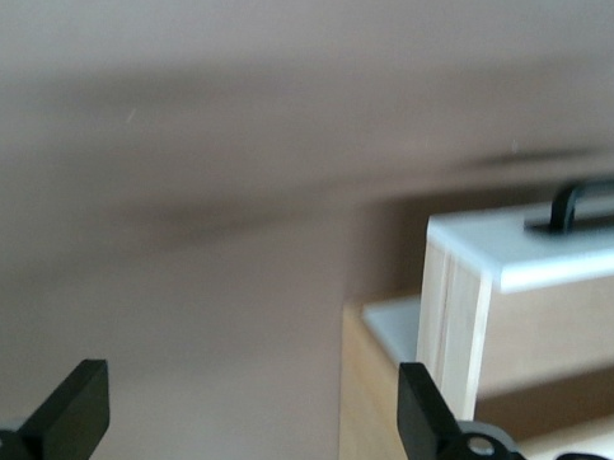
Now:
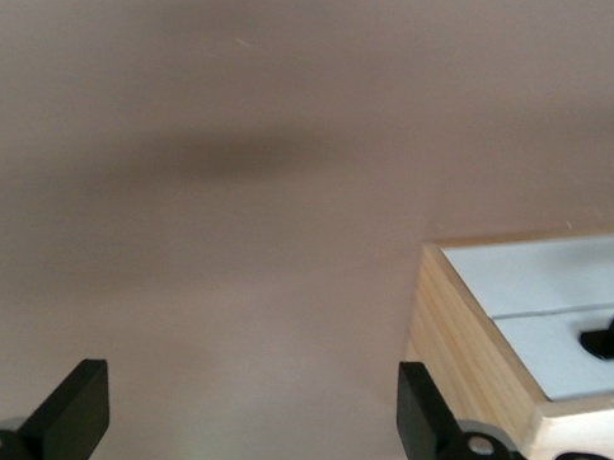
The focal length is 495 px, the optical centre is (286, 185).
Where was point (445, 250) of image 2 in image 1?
[362, 308]
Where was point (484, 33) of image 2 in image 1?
[376, 96]
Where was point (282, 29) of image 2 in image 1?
[175, 103]
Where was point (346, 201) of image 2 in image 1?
[259, 271]
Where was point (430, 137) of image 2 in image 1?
[337, 200]
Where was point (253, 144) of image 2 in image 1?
[155, 220]
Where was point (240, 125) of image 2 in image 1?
[139, 201]
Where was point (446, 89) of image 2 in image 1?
[347, 151]
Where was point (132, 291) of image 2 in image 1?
[31, 393]
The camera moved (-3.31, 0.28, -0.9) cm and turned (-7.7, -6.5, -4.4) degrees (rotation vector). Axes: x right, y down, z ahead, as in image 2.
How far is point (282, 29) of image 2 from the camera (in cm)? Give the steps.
In image 1: (175, 103)
Lens distortion: small
With the camera's turn undone = (175, 103) rotated by (7.7, 6.5, 4.4) degrees = (239, 28)
Disparity in x = 239 - 282 = -43 px
Pixels from centre = 239 - 286 = -47 px
Depth = (focal length * move right - pixels from centre * move ahead) / disparity = (495 * (-3.31) - (-47) * (-0.9)) / (-43) = (-1638.45 - 42.3) / (-43) = -1680.75 / (-43) = 39.1 cm
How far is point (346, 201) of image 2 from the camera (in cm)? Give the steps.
In image 1: (259, 271)
Lens distortion: small
With the camera's turn undone = (259, 271) rotated by (7.7, 6.5, 4.4) degrees = (311, 203)
Disparity in x = 311 - 346 = -35 px
Pixels from centre = 311 - 286 = 25 px
Depth = (focal length * move right - pixels from centre * move ahead) / disparity = (495 * (-3.31) - 25 * (-0.9)) / (-35) = (-1638.45 - (-22.5)) / (-35) = -1615.95 / (-35) = 46.2 cm
